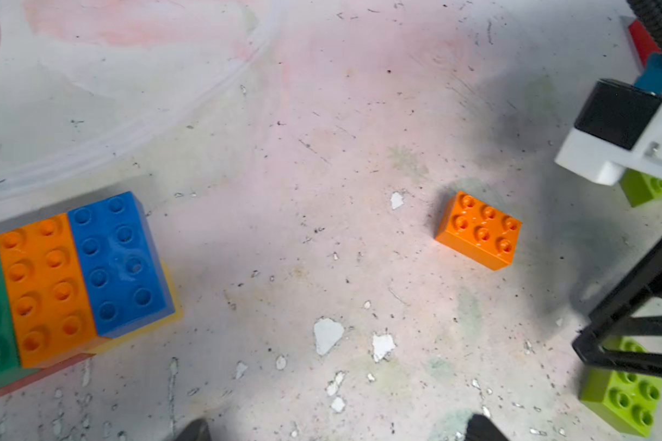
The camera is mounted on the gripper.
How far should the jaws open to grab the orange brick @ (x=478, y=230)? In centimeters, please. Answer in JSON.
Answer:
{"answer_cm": 3.6}
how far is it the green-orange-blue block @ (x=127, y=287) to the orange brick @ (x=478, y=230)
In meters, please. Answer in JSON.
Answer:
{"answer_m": 0.205}
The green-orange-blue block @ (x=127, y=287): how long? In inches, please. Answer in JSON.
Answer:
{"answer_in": 2.6}
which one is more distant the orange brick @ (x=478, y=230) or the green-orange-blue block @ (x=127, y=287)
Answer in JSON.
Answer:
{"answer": "orange brick"}
